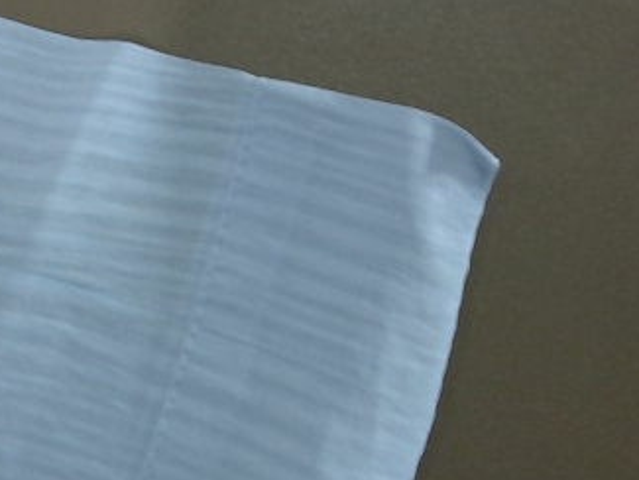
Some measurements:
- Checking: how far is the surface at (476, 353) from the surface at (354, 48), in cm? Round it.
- 6 cm
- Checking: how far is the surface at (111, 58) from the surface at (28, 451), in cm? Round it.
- 8 cm
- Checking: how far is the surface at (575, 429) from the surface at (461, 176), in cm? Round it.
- 5 cm
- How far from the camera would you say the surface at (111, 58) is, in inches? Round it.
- 7 in
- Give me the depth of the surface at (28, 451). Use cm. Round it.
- 17 cm
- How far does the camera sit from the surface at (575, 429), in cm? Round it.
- 17 cm
